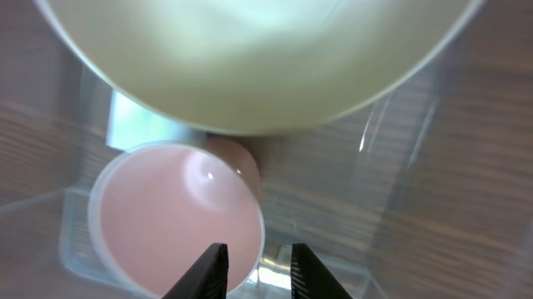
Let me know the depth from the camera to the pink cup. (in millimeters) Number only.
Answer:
186
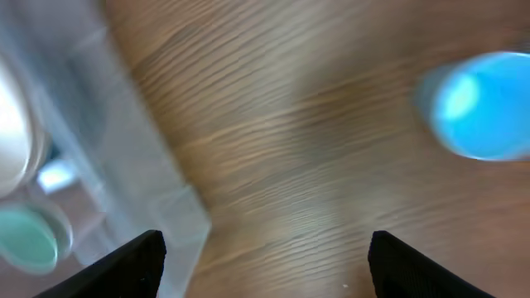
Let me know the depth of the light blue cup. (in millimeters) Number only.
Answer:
258
